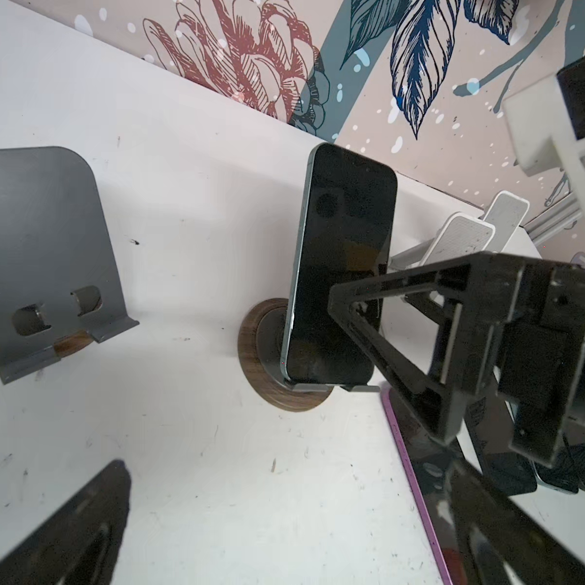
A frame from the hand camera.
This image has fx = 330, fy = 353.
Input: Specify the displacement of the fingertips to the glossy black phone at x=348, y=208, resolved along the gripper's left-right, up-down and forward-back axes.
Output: Right by 0.044 metres, up by 0.032 metres, forward by 0.157 metres.
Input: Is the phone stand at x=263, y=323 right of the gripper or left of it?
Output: Left.
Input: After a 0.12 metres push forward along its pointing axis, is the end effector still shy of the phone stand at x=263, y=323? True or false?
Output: True.
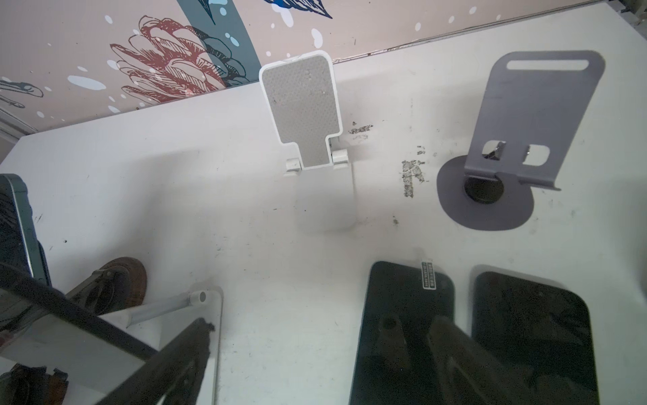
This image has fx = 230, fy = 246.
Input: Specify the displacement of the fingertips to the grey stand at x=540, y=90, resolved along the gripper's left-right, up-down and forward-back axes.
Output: Right by 0.150 metres, up by 0.080 metres, forward by 0.105 metres.
